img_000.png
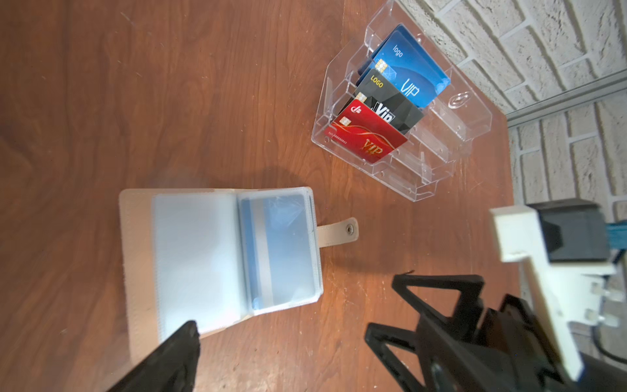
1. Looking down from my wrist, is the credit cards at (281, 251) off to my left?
yes
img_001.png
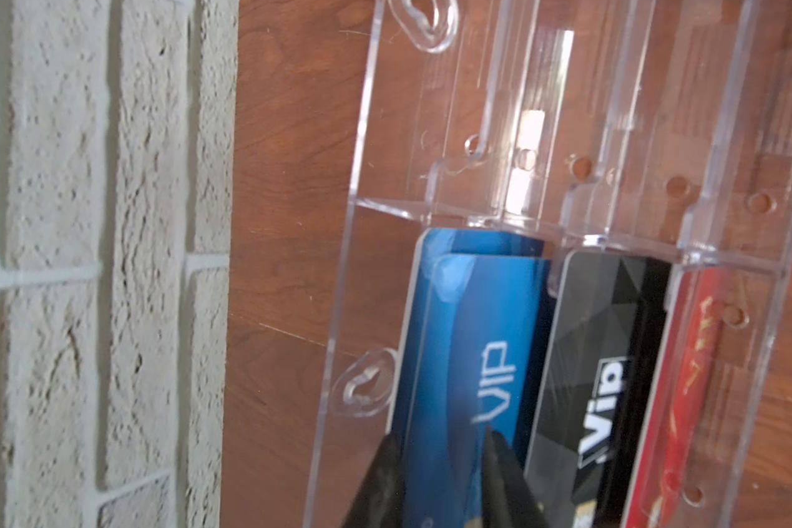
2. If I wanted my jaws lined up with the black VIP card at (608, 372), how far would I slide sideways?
right 4.4cm
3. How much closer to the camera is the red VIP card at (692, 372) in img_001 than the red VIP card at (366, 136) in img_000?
11.8cm
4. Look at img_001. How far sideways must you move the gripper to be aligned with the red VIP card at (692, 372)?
right 8.6cm
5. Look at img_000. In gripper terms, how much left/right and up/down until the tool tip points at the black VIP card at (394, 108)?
right 9.5cm; up 6.5cm
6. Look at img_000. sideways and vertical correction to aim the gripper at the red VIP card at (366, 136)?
right 6.9cm; up 3.5cm
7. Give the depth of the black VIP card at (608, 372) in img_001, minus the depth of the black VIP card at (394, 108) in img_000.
-13.1cm
